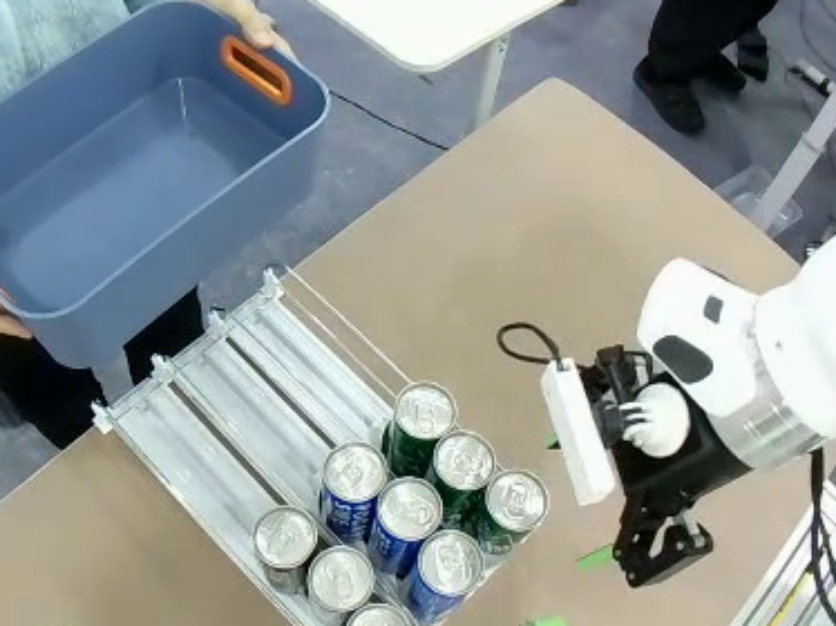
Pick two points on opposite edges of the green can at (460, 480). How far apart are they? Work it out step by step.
Real size ≈ 4.5 cm
Opposite edges: (431, 466), (481, 491)
Size in pixels = √((481 − 431)² + (491 − 466)²) = 56 px
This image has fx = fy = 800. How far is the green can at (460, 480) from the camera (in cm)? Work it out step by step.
Depth = focal length × real size ÷ size in pixels = 800 × 4.5 ÷ 56 = 64.3 cm
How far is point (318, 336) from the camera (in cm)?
83.8
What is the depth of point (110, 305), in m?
0.527
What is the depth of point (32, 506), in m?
0.761
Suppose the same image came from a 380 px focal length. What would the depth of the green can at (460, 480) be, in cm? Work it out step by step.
Depth = focal length × real size ÷ size in pixels = 380 × 4.5 ÷ 56 = 30.5 cm
